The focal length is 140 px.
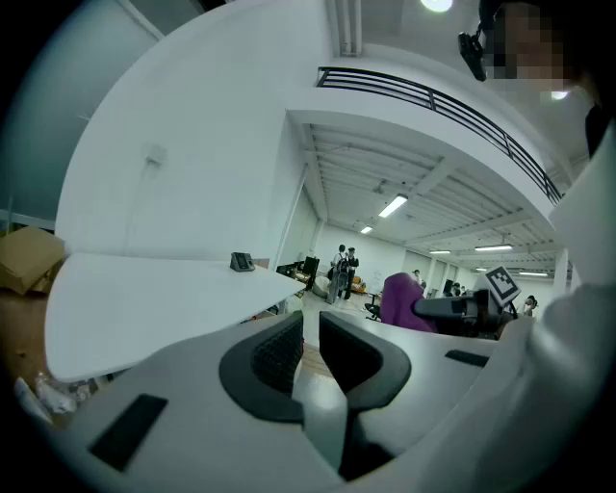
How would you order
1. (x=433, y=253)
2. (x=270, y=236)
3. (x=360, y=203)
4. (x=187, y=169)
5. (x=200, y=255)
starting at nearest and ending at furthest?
(x=187, y=169), (x=200, y=255), (x=270, y=236), (x=360, y=203), (x=433, y=253)

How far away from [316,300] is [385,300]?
403.2cm

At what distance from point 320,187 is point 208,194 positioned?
3.030 metres

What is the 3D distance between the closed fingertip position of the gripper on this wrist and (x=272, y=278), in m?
0.944

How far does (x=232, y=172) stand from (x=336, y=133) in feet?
5.333

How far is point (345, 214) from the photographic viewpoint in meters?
5.177

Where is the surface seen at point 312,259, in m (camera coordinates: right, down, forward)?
(0.118, 0.471, 4.656)

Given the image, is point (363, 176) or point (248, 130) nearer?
point (248, 130)

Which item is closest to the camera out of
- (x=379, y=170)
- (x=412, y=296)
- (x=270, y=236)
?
(x=412, y=296)

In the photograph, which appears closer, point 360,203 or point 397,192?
point 397,192

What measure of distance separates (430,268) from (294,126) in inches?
242.11

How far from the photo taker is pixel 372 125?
117.4 centimetres

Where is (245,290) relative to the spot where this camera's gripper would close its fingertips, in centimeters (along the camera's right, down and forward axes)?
(-30.8, 16.4, 53.7)

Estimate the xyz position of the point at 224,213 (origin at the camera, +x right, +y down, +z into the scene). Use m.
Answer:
(-0.677, -0.256, 1.065)

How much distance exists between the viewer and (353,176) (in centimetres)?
278.2

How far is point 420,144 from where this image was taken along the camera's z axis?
1133 mm

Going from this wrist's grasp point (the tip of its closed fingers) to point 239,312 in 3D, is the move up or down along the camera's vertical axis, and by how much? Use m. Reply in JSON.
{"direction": "down", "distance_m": 0.178}

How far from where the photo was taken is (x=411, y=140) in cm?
113.3

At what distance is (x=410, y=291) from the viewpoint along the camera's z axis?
0.217 meters

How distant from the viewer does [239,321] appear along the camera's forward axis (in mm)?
394

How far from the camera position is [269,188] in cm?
161.2

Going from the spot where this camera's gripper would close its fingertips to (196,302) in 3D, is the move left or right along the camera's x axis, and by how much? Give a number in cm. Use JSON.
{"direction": "left", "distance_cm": 38.0}

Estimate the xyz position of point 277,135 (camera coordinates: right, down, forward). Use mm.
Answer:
(-343, -1218, 1369)

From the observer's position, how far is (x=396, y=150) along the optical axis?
166.5 centimetres

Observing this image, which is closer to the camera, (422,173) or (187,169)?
(187,169)

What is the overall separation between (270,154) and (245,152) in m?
0.417

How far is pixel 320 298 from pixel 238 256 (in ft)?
12.403
